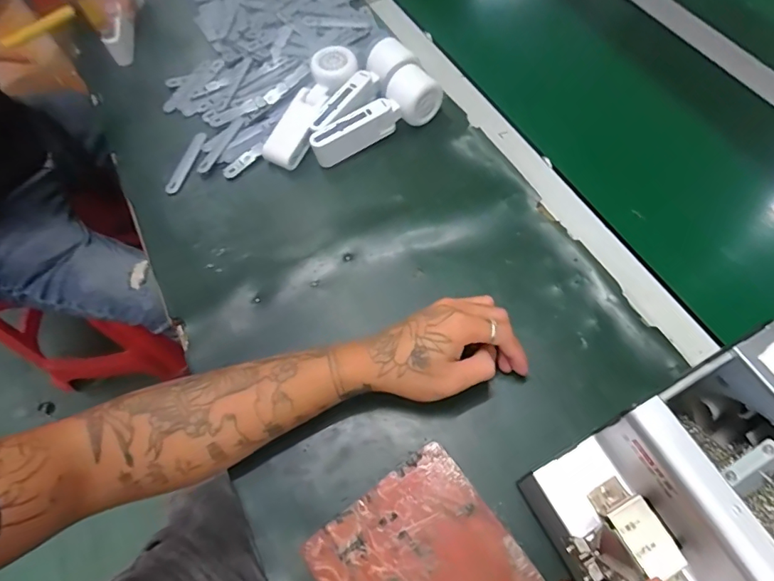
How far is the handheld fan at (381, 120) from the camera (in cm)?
56.3
